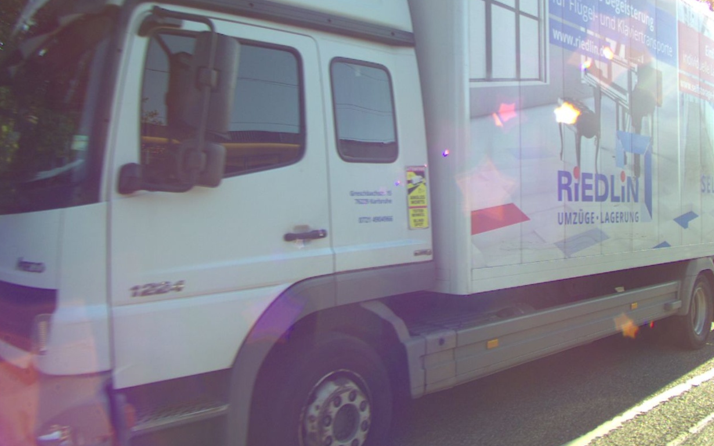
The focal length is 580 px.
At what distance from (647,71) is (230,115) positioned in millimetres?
4362

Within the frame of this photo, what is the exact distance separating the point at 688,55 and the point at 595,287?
8.39 ft

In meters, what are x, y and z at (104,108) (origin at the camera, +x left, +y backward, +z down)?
(1.02, -2.27, -0.44)

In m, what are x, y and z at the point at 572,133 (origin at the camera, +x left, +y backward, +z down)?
(-1.65, -4.46, -0.67)

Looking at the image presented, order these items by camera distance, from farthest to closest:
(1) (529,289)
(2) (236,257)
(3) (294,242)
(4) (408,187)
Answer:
(1) (529,289) → (4) (408,187) → (3) (294,242) → (2) (236,257)

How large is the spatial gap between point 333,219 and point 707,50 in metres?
5.64

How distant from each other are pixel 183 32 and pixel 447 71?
5.78 feet

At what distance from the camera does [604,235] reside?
190 inches

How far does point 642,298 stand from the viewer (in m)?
5.60

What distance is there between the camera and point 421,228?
3.53 meters

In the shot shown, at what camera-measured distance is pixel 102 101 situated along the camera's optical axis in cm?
230

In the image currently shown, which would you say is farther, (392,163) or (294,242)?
(392,163)

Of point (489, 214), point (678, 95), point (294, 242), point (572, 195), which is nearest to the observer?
point (294, 242)

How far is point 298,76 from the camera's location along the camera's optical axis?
2997mm

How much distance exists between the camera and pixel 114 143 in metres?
2.28

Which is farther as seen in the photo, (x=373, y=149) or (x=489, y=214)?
(x=489, y=214)

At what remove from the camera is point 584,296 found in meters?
5.96

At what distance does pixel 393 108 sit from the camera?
3346mm

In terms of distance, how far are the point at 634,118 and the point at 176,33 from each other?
4242 millimetres

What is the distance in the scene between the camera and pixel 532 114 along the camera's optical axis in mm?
4097

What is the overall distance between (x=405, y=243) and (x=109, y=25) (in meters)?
1.90

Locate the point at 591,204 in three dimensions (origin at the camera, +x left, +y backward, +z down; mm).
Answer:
(-1865, -4648, -144)

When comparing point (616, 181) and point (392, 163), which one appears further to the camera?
point (616, 181)
